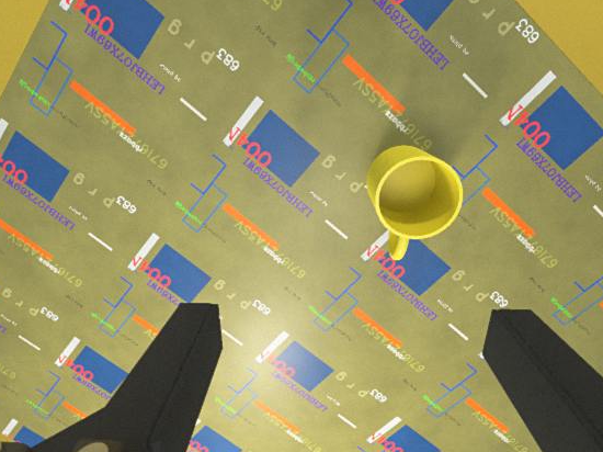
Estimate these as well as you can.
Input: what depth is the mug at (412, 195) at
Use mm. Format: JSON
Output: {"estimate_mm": 390}
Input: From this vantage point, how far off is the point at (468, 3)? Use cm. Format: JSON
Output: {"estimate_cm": 32.5}
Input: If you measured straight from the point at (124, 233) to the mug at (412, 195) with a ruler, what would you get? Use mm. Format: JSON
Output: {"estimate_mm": 353}
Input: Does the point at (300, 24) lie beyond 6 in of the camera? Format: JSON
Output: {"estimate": true}
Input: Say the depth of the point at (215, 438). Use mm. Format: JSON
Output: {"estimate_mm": 546}
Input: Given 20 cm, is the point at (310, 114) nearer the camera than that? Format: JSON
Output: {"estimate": false}
